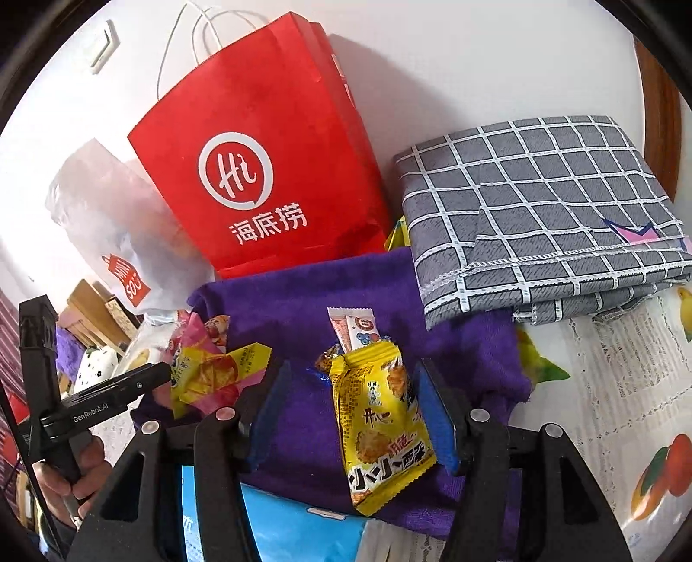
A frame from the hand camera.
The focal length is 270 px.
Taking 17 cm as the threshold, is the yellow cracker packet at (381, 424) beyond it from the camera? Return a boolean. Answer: false
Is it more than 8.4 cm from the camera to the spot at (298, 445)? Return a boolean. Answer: true
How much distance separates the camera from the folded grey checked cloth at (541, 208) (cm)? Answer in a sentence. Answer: That's 18.3 cm.
